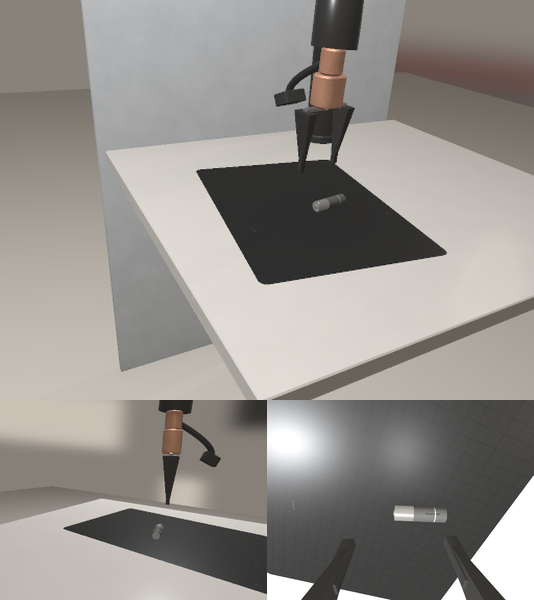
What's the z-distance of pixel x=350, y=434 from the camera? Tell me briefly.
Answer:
About 16.7 cm.
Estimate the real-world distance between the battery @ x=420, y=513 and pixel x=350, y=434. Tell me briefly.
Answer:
Somewhere around 12.9 cm.
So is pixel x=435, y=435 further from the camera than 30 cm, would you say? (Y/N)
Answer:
N
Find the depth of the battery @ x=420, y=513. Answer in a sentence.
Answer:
Its depth is about 18.9 cm.
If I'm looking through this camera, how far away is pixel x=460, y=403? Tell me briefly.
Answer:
15.6 cm.
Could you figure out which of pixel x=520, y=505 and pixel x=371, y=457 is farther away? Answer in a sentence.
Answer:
The more distant is pixel x=520, y=505.
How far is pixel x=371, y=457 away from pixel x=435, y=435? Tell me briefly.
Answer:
approx 8.1 cm
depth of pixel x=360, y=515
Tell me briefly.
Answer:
Somewhere near 21.1 cm.
